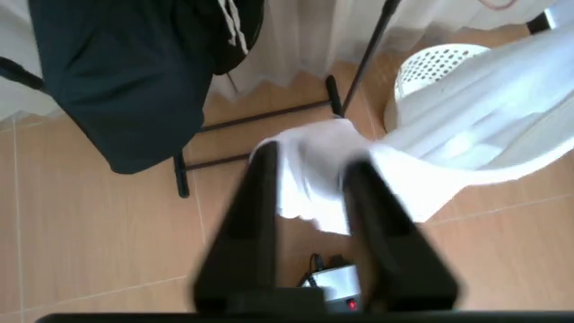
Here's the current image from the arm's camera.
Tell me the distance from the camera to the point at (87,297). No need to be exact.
I'd estimate 1.2 m.
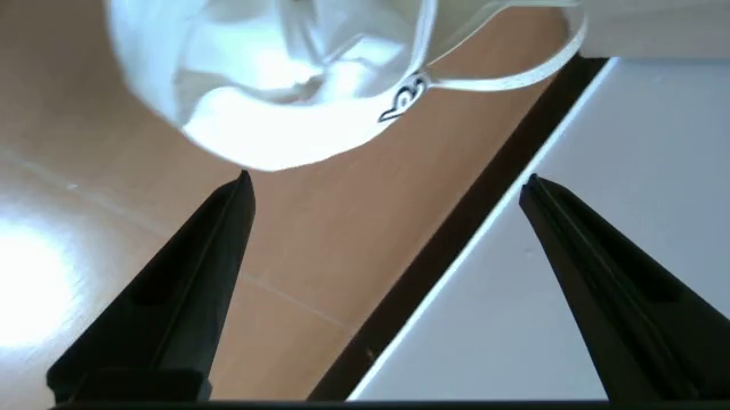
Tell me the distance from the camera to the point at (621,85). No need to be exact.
I'd estimate 0.7 m.
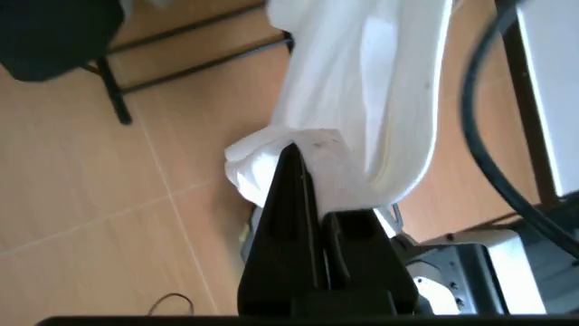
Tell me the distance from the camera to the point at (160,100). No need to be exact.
I'd estimate 1.2 m.
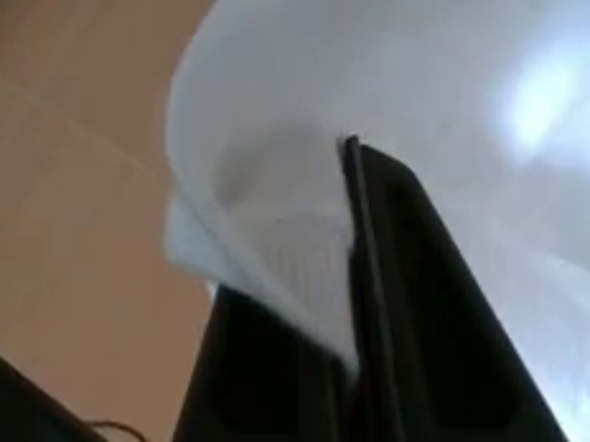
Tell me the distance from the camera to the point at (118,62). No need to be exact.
I'd estimate 1.7 m.
